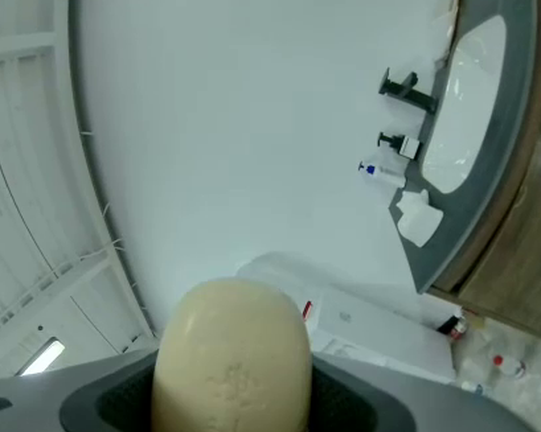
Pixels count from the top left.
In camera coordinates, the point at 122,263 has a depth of 1.90 meters.
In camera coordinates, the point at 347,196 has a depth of 0.84 meters.
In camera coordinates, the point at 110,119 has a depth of 1.06 meters.
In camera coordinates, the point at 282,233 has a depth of 1.02 meters.
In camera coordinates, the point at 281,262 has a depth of 1.10 meters.
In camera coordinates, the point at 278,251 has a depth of 1.08 meters.
